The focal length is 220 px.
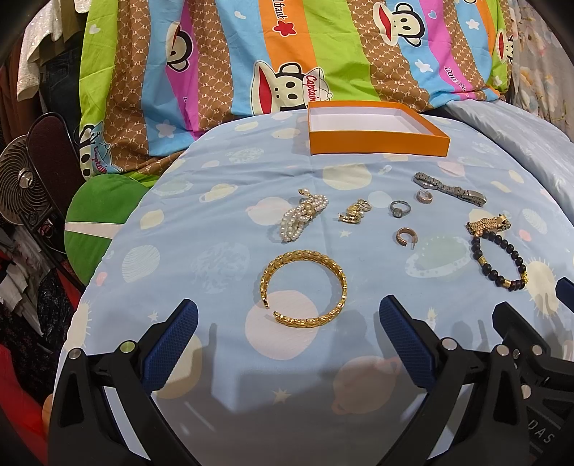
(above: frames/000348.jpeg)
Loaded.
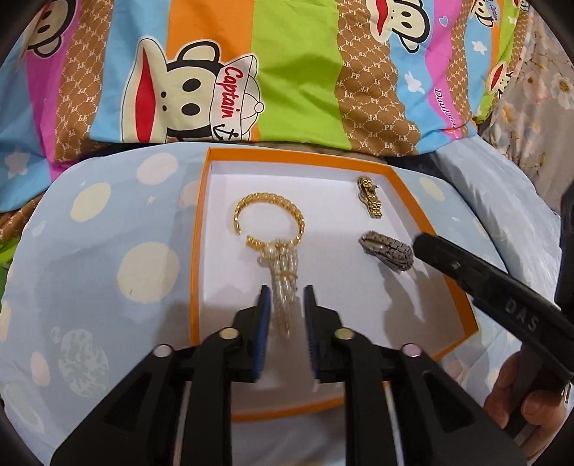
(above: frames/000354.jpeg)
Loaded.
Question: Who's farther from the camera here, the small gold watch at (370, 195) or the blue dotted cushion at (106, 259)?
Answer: small gold watch

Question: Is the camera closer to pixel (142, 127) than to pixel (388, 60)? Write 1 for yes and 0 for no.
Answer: 1

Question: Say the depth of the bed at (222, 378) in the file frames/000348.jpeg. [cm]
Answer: 11.0

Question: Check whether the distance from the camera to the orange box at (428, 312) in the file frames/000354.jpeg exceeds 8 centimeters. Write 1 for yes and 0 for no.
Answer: 1

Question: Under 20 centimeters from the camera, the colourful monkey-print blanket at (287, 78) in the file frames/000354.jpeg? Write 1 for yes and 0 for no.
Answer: 0

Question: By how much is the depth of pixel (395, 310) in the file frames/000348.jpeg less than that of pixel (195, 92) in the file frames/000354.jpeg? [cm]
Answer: 15.0

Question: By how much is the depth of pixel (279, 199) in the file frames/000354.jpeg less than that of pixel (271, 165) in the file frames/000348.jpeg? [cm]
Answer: 7.9

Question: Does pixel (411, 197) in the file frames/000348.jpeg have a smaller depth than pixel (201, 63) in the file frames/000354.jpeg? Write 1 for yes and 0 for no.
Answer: 1

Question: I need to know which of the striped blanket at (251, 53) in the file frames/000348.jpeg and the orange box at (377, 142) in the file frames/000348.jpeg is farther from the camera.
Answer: striped blanket

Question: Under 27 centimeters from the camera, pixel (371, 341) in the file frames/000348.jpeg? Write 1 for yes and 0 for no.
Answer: 1

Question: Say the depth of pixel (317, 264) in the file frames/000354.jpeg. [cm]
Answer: 17.3

